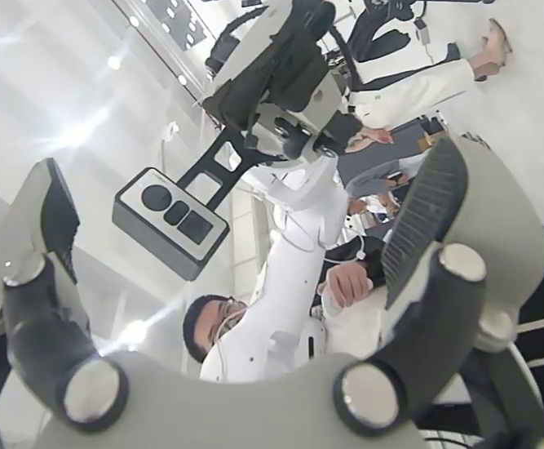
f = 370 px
<question>Is the point at [306, 376] less than 0.092 m out from the lens? Return a boolean.</question>
<answer>true</answer>
<question>camera to the point at [112, 15] longer than camera to the point at [509, 290]? Return a boolean.</question>
<answer>true</answer>
<question>Which one is more distant from the lens: the point at [285, 107] or the point at [432, 372]?</question>
<answer>the point at [285, 107]</answer>
<question>Distance of the point at [236, 412] from the lens? Round it.</question>
<answer>about 0.07 m</answer>
<question>how far apart the point at [509, 290] and the point at [53, 58]
Round it.</question>
<answer>about 6.05 m</answer>
<question>Please report the distance between the lens and the point at [53, 58]. Round it.</question>
<answer>about 4.58 m</answer>
<question>How far is the point at [236, 412] from the point at [112, 15]? Round it.</question>
<answer>about 7.44 m</answer>
